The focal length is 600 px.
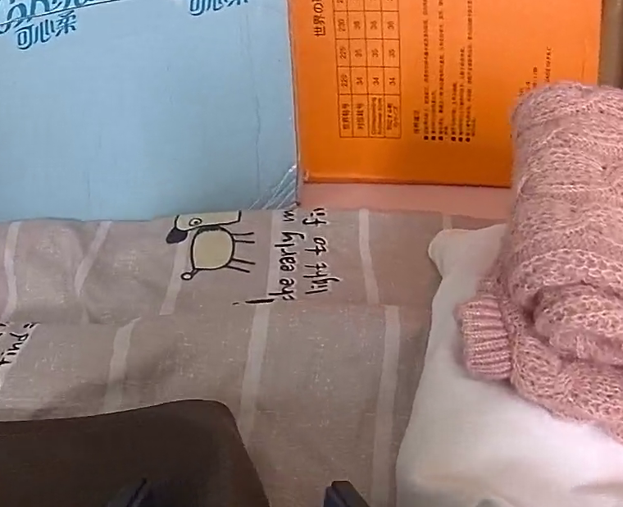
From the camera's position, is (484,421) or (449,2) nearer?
(484,421)

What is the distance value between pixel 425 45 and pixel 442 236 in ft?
0.443

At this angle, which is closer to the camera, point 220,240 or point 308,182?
point 220,240

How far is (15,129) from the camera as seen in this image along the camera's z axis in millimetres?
293

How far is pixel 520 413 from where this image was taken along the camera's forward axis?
16.6 centimetres

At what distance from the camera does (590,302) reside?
0.150 meters

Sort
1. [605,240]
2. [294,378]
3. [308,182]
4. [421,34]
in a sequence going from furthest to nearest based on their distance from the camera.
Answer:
[308,182]
[421,34]
[294,378]
[605,240]

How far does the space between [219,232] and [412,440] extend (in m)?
0.192

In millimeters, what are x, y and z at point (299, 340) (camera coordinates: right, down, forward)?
(-4, 30, 215)

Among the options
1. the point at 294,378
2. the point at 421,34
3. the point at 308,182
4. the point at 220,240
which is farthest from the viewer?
the point at 308,182

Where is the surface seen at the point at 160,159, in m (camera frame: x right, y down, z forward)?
(-0.081, -0.053, 0.327)

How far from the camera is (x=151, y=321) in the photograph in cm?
21.8

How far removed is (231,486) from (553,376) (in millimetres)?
93

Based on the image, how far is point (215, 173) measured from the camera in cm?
34.2

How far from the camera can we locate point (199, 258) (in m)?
0.310

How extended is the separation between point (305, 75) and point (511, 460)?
0.291 m

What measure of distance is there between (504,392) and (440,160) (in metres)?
0.254

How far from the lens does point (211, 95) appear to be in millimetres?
321

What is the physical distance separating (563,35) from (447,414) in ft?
0.964

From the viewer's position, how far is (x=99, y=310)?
0.272 metres

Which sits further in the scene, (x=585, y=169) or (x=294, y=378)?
(x=294, y=378)

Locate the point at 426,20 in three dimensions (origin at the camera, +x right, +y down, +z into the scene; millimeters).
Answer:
(74, -147, 361)

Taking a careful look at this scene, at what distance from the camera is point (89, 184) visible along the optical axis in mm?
320
